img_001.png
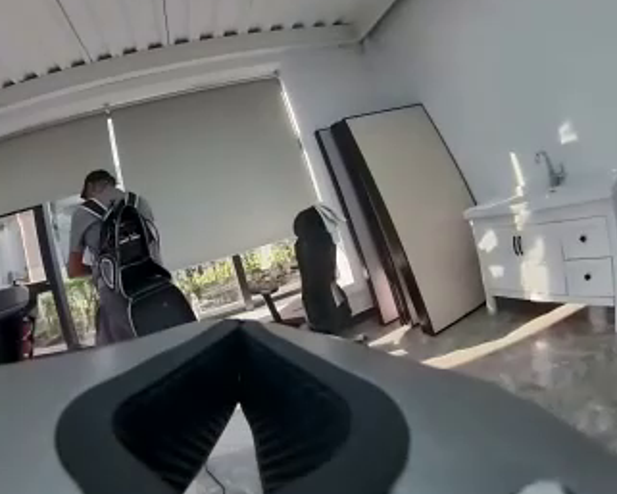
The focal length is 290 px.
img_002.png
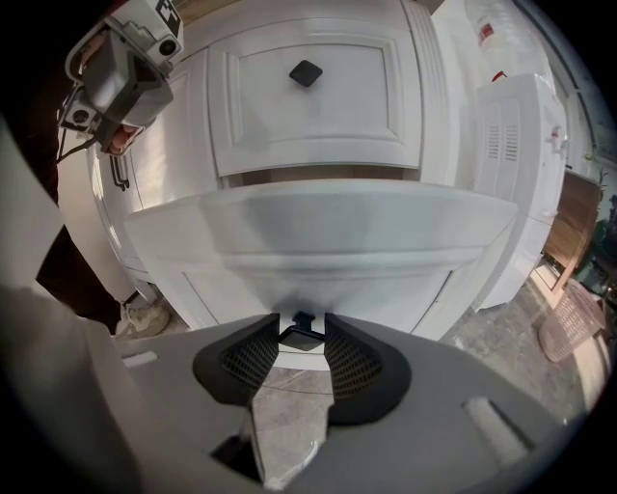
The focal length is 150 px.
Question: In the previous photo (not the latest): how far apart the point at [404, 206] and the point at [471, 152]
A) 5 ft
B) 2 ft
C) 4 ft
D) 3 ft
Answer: D

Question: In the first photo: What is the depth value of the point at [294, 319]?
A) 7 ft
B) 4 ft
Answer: A

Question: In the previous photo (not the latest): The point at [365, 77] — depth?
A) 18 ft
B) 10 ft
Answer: B

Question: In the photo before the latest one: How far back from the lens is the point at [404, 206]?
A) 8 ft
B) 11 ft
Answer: A

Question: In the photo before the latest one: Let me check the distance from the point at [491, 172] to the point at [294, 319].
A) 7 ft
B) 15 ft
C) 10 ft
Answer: A

